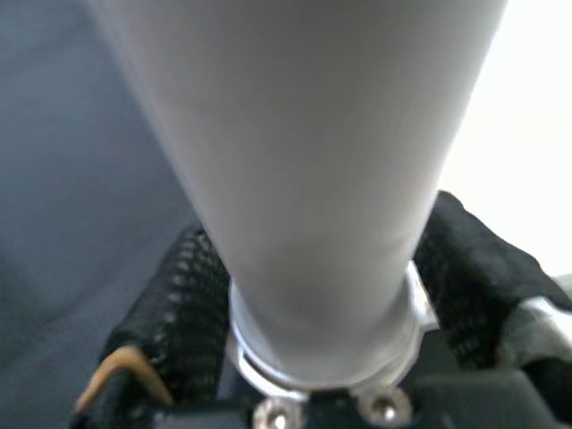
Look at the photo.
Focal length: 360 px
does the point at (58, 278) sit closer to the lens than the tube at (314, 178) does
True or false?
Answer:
False.
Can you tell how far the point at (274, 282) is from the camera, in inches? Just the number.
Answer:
2.3
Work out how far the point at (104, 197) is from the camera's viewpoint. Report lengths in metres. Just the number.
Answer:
0.172
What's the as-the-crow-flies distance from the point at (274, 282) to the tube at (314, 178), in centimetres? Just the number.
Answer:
1.8
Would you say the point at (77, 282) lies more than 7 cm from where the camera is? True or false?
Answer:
True.
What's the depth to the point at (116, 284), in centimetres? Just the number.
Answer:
14.6
